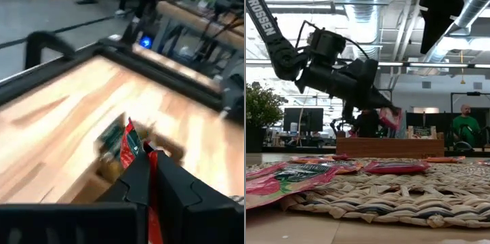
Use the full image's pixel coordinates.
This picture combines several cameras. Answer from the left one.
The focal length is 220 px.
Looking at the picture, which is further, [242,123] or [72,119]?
[242,123]

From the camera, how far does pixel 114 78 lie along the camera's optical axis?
0.442 metres

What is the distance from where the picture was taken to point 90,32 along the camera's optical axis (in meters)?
2.922

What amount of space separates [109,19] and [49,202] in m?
3.830

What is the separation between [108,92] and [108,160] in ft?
0.746

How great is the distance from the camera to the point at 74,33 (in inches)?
107.52

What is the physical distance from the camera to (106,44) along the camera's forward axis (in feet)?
1.702

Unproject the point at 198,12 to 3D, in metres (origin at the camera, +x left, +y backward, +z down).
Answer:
(-0.559, -1.579, -0.801)

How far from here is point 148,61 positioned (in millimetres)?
519

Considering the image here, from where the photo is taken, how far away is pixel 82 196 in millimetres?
180

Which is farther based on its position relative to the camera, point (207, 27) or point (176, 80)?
point (207, 27)

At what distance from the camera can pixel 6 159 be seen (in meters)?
0.233

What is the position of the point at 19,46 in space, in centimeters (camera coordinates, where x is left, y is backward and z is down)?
(95.6, -209.1, -70.6)

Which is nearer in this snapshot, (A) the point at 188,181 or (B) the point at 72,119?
(A) the point at 188,181

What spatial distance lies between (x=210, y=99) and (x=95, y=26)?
305.1 centimetres

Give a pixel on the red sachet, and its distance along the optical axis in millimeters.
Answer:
(132, 150), 119 millimeters

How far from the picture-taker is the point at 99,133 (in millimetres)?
307

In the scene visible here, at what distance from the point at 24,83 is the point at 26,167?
0.471ft
